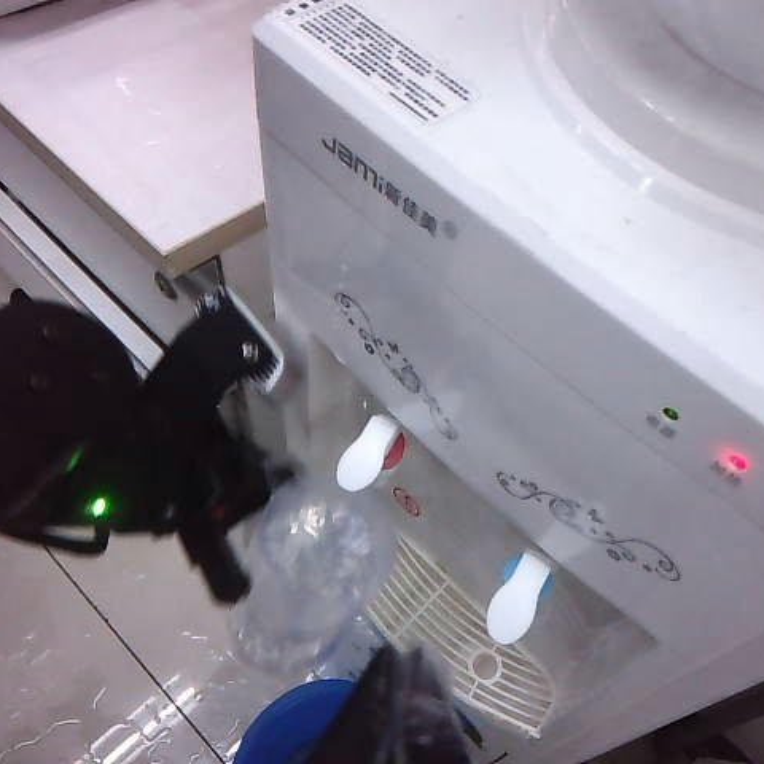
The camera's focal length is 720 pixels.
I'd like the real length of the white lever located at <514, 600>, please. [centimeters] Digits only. 4.3
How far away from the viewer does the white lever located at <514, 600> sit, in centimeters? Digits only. 32.4
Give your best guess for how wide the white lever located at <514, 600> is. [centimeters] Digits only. 1.7
